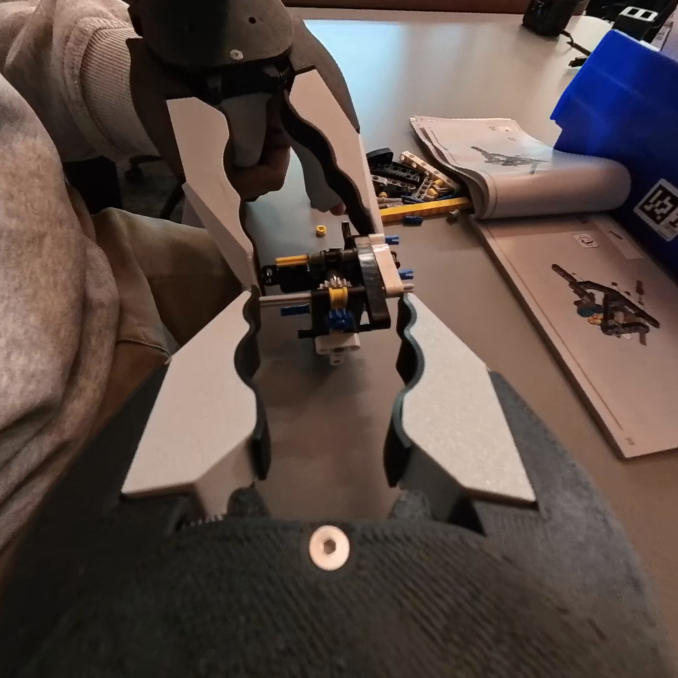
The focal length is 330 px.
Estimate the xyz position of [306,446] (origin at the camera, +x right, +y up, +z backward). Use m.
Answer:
(-0.017, -0.054, -0.171)

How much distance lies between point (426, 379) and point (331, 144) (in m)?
0.14

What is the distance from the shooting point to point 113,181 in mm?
374

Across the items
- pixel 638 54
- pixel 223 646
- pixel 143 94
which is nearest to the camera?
pixel 223 646

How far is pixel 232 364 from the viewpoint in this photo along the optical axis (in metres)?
0.09

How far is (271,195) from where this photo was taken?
0.28 m

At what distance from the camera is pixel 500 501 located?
2.49 inches

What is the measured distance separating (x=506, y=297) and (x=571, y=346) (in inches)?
1.98

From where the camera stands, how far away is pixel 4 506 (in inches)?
5.79

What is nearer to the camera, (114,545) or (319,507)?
(114,545)

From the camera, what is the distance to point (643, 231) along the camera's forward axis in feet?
0.90

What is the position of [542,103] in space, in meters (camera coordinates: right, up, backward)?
(0.263, 0.306, -0.415)

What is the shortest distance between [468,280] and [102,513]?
0.788 ft

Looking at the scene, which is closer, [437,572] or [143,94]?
[437,572]

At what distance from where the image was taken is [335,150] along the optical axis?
16.3cm

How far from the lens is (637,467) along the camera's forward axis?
0.18 metres

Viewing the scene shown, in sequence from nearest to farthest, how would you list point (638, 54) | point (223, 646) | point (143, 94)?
point (223, 646) < point (143, 94) < point (638, 54)

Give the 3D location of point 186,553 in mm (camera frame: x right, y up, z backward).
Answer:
(-23, -32, -50)

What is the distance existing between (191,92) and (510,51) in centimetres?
61.0

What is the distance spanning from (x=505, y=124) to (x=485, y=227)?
0.21 m

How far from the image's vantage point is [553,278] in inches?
9.62

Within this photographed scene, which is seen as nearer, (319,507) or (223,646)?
(223,646)

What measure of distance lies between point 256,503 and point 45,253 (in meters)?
0.19
